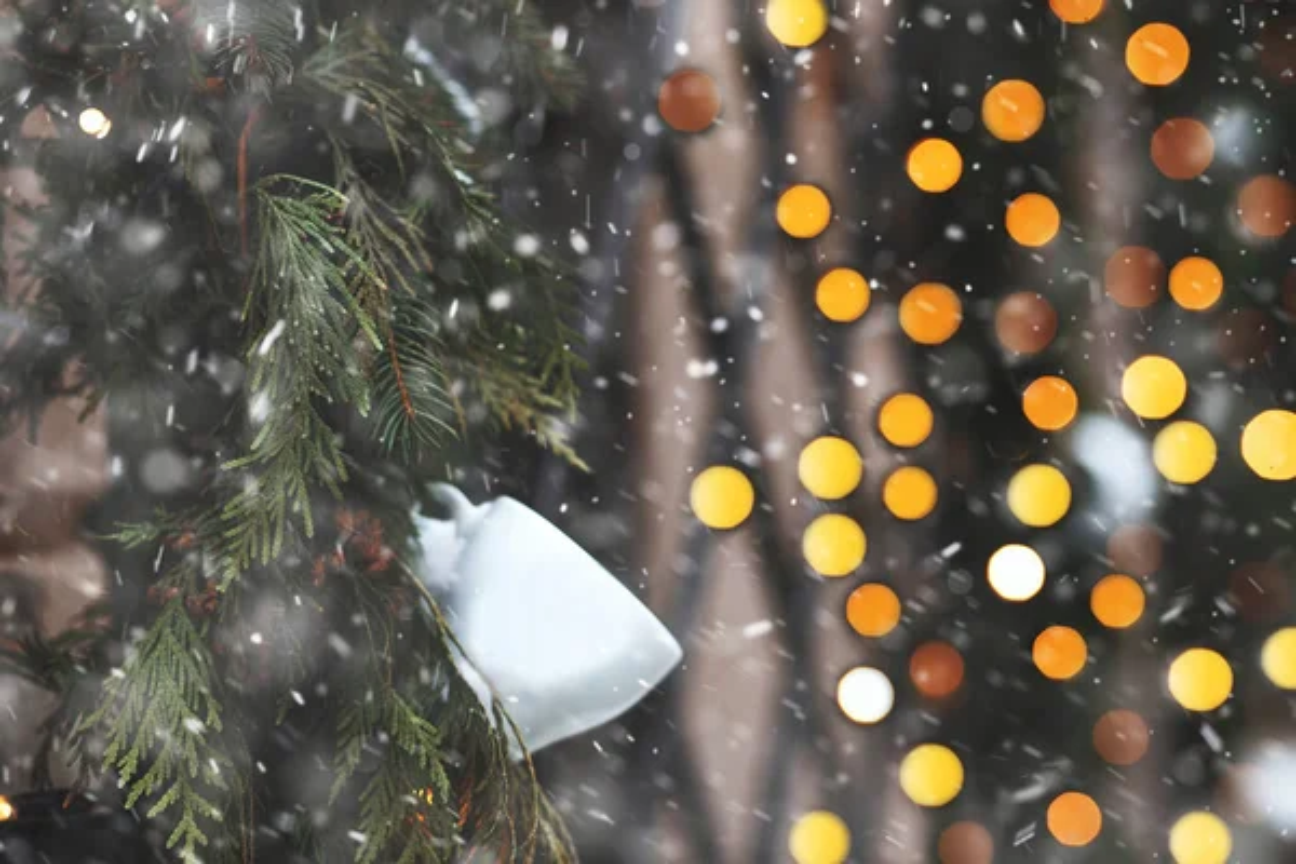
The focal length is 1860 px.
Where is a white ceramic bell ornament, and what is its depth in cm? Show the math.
Pixel: (541, 618)
Opposite edges: (433, 487), (629, 707)
Size in pixels = √((629 - 433)² + (707 - 487)²) = 295 px
Actual size ≈ 8.5 cm
Distance from the camera = focal length · actual size / size in pixels = 1860 · 8.5 / 295 = 53.6 cm
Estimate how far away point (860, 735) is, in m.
0.54
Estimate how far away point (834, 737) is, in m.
0.54
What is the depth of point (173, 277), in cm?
43.8
